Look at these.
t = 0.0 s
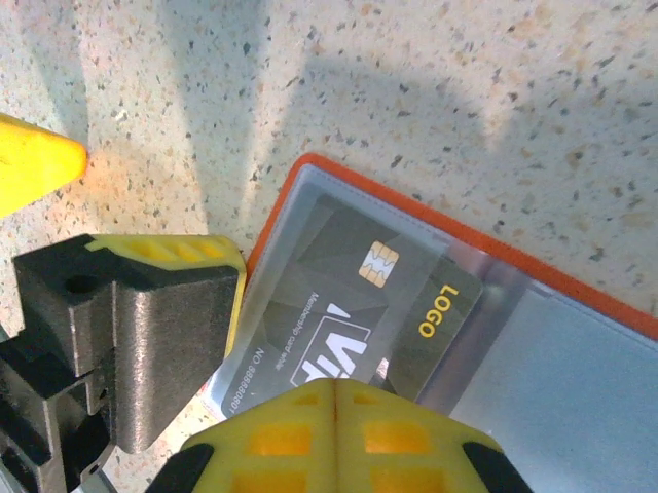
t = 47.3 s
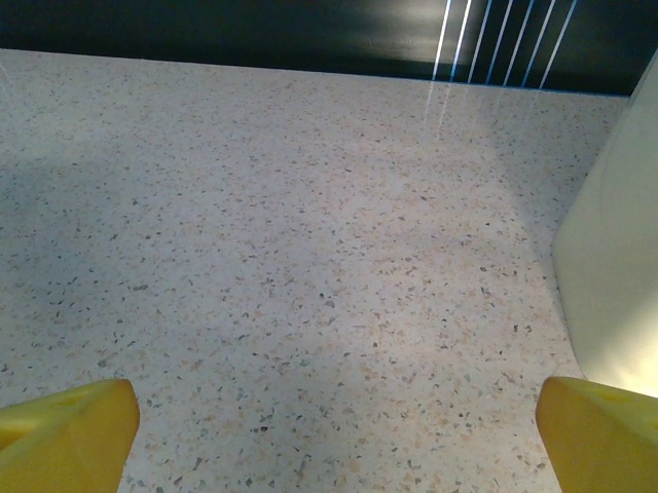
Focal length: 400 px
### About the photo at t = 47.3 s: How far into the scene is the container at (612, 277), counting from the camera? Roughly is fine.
17 cm

